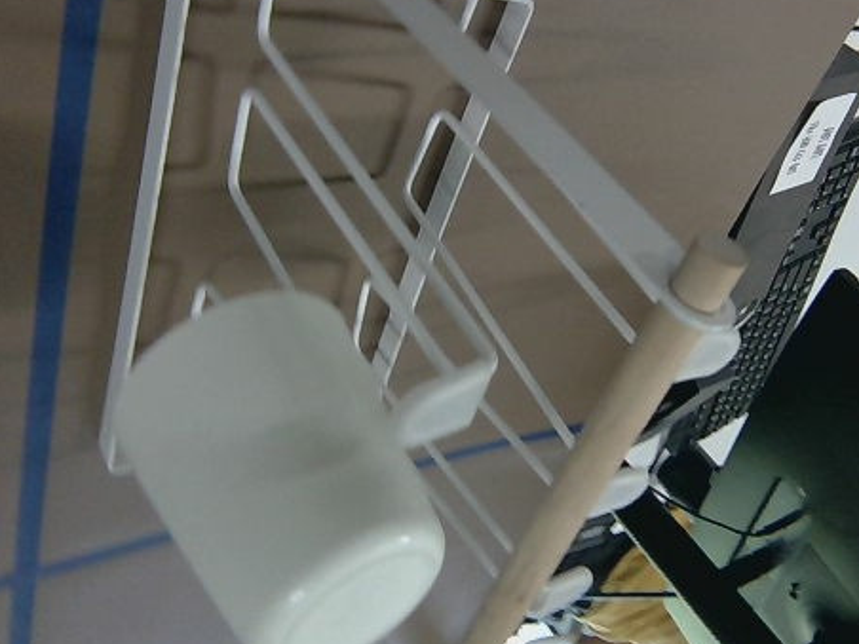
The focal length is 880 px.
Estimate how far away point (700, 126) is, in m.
0.476
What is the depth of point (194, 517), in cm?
22.6
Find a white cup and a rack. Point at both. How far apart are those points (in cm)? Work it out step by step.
White cup: at (268, 485), depth ≈ 22.0 cm
Rack: at (555, 177), depth ≈ 22.6 cm
Offset across the image ≈ 10.6 cm
Depth offset = 22.6 - 22.0 = 0.6 cm
Distance = √(offset across the image² + depth offset²) = √(10.6² + 0.6²) = 10.6 cm
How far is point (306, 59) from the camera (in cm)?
30.8
